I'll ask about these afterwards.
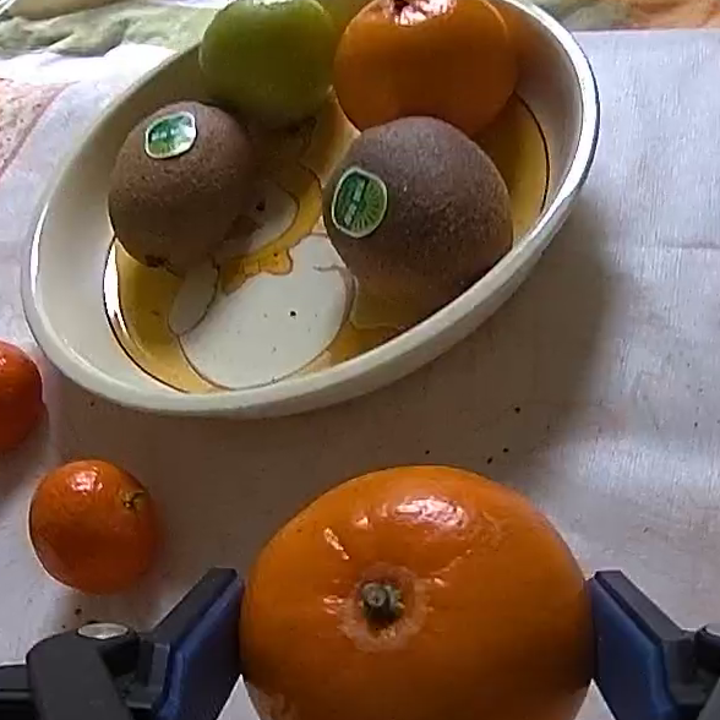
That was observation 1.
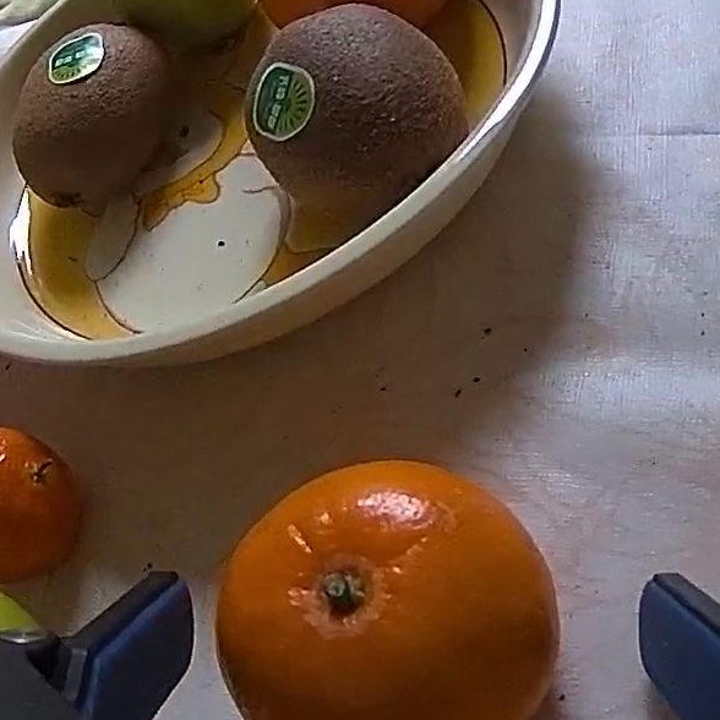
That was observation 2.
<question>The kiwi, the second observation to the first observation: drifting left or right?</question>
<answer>right</answer>
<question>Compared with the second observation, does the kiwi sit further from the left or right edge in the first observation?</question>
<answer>left</answer>
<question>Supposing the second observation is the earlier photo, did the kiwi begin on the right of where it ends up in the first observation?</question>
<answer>no</answer>
